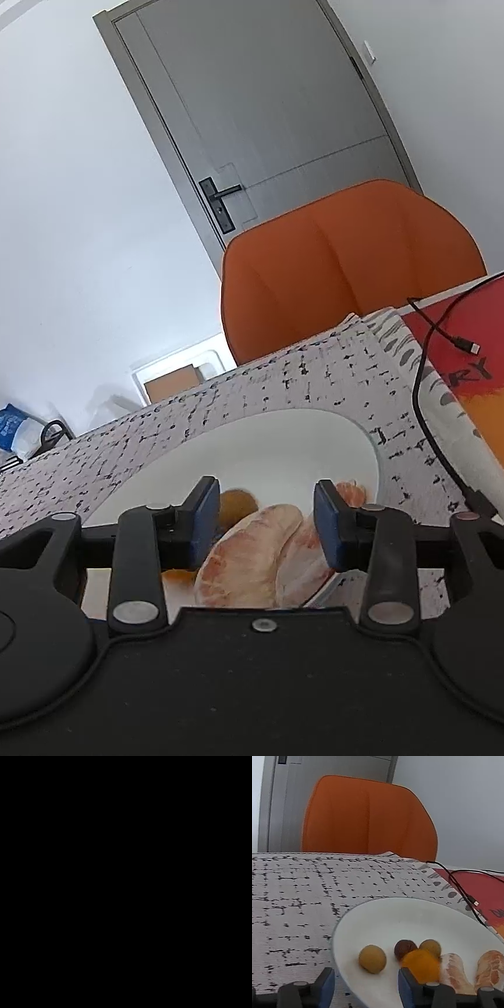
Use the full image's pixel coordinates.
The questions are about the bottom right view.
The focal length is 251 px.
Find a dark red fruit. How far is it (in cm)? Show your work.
Pixel: (405, 949)
Edge pixels: (394, 955), (412, 941)
Size in pixels = sqrt((412 - 394)^2 + (955 - 941)^2) = 23 px
Actual size ≈ 2.3 cm
Depth = focal length * actual size / size in pixels = 251 * 2.3 / 23 = 25.1 cm
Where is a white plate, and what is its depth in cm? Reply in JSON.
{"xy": [440, 918], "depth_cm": 30.9}
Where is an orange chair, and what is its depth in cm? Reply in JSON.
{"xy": [370, 820], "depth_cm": 77.3}
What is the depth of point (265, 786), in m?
1.317
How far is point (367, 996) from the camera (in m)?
0.198
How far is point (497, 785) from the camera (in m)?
0.829
